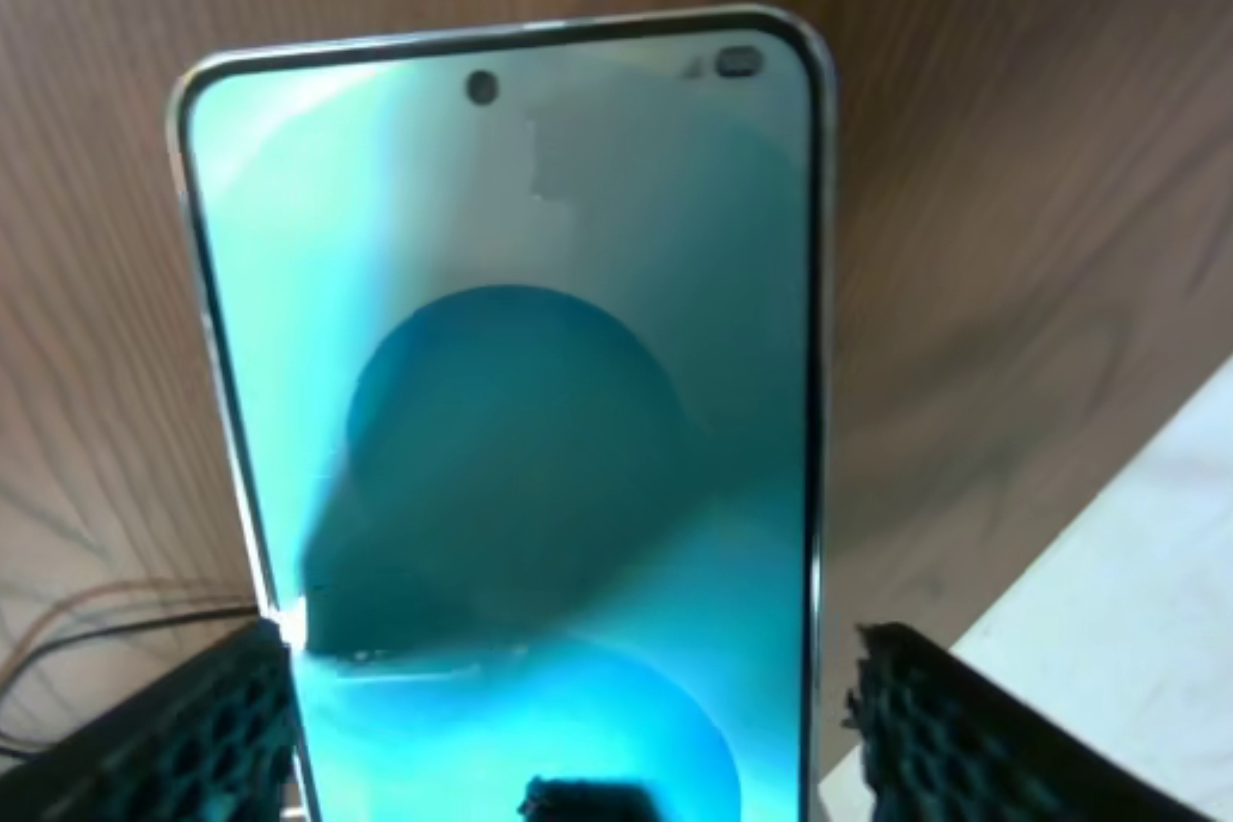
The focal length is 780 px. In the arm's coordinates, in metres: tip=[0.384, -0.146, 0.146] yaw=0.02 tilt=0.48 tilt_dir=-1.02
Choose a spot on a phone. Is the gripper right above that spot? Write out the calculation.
Phone: at (510, 209)
Going straight down, the gripper lands at: (564, 668)
Error right in the picture ≈ 0.001 m
Error up in the picture ≈ 0.046 m
Picture right, in the arm's axes = (cos(yaw), sin(yaw)) = (cos(0.02), sin(0.02)) = (1.000, 0.020)
Picture up, in the arm's axes = (-sin(yaw), cos(yaw)) = (-0.020, 1.000)
Move = error right * picture right + error up * picture up = 0.001 * (1.000, 0.020) + 0.046 * (-0.020, 1.000) = (0.000, 0.046) m
Target = tip + move = (0.384, -0.146) + (0.000, 0.046) = (0.384, -0.100) m
Length of the move = sqrt(0.000^2 + 0.046^2) = 0.046 m
Lined up (within 0.02 m)? 0.046 >= 0.02, so no
